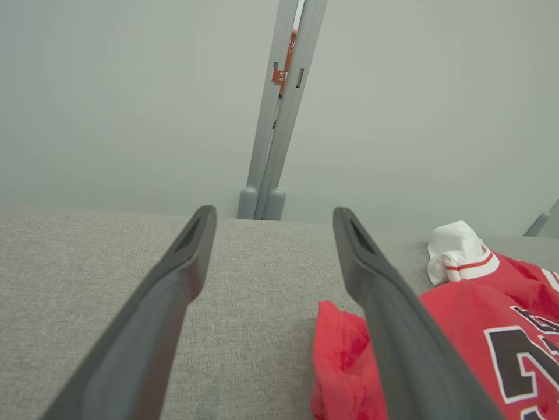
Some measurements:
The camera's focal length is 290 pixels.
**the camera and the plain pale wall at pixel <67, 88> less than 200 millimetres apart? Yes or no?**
No.

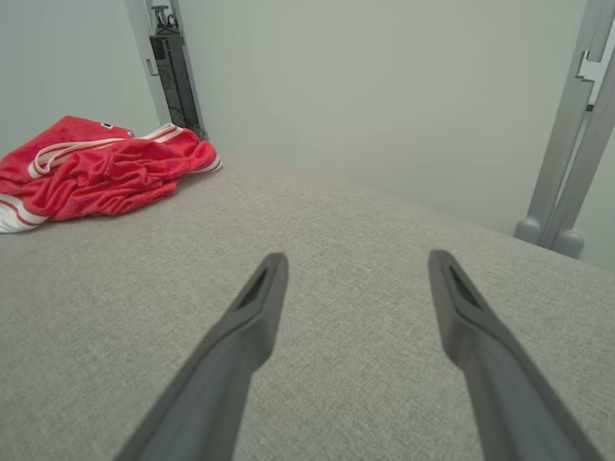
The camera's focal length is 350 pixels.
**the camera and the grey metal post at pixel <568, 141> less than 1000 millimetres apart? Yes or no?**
Yes.

